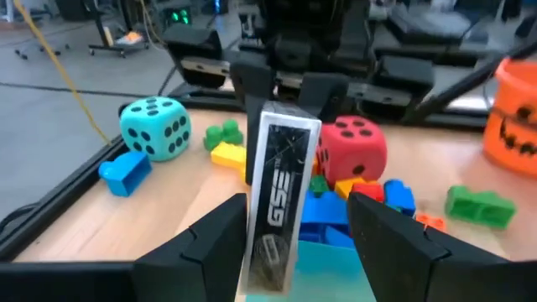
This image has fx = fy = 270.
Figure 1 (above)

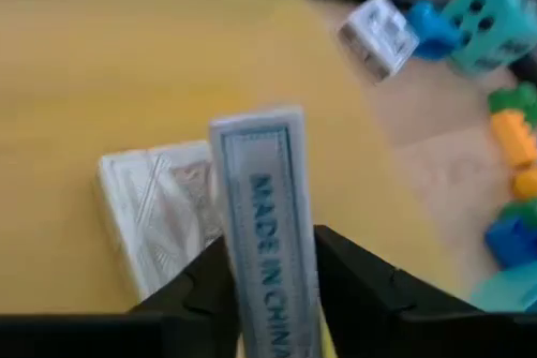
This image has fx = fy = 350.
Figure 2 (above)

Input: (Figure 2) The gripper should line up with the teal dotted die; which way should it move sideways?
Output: Right.
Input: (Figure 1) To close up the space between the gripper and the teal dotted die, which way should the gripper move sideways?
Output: Left.
